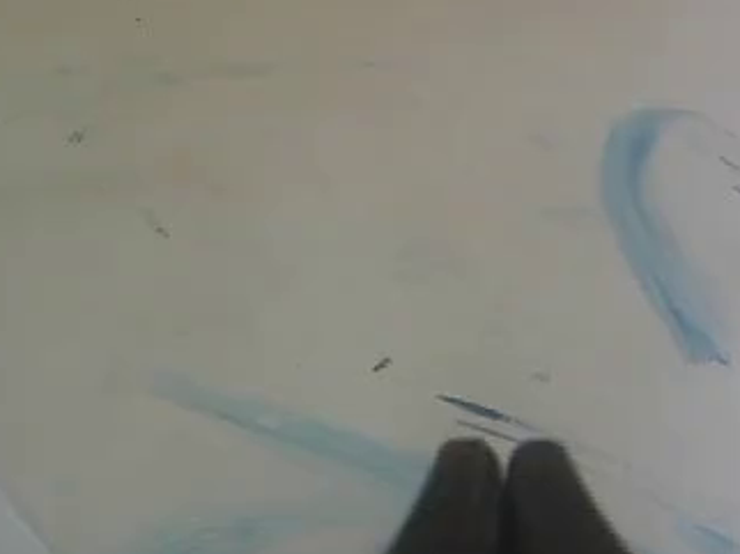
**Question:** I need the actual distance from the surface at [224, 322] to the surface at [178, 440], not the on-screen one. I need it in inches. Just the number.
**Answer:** 2.0

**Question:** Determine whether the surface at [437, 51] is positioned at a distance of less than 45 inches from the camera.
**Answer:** Yes.

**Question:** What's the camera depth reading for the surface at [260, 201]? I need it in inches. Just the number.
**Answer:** 16.4

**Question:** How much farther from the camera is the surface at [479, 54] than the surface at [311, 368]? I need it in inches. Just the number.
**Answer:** 6.3

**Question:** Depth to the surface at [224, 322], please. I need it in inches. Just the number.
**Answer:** 14.3

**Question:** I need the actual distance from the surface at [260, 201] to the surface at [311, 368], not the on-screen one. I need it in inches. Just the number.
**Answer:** 3.5

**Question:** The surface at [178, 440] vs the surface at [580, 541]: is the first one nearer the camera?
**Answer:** No.

